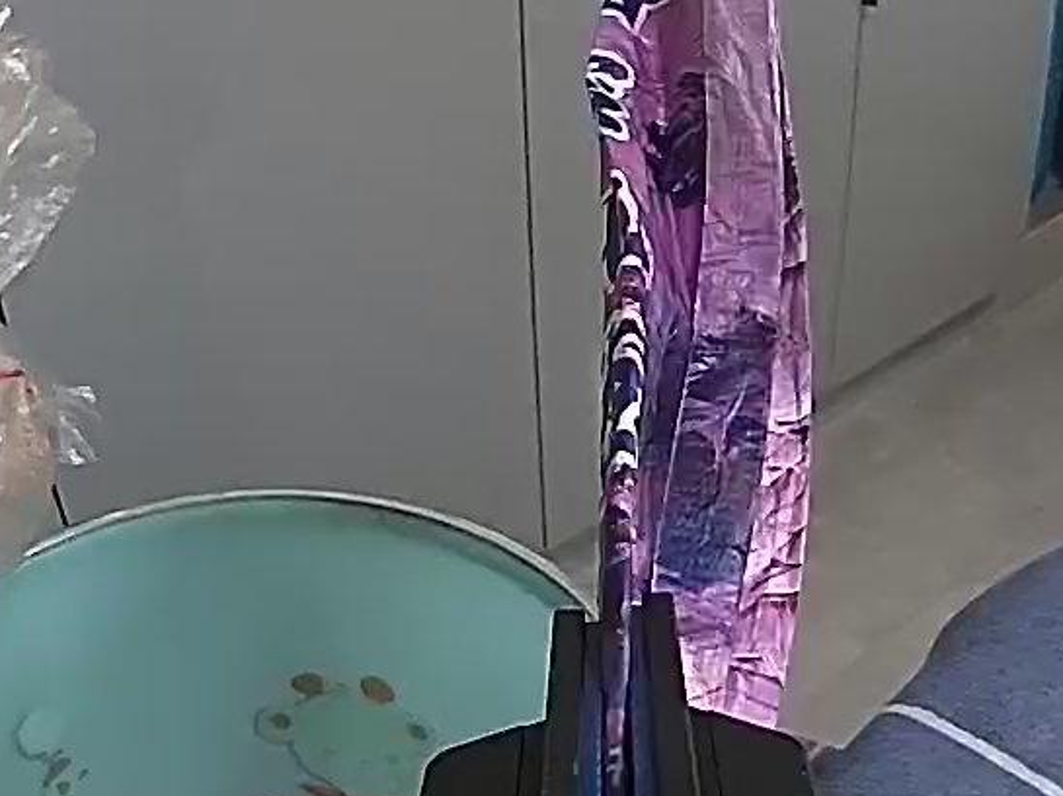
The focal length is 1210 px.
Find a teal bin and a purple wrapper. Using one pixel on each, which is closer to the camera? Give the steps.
Teal bin: at (135, 738), depth ≈ 35.4 cm
Purple wrapper: at (703, 270), depth ≈ 15.9 cm
Compare the depths: 15.9 < 35.4
Closer: purple wrapper
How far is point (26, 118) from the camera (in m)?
0.198
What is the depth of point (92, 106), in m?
0.640
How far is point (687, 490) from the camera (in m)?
0.145
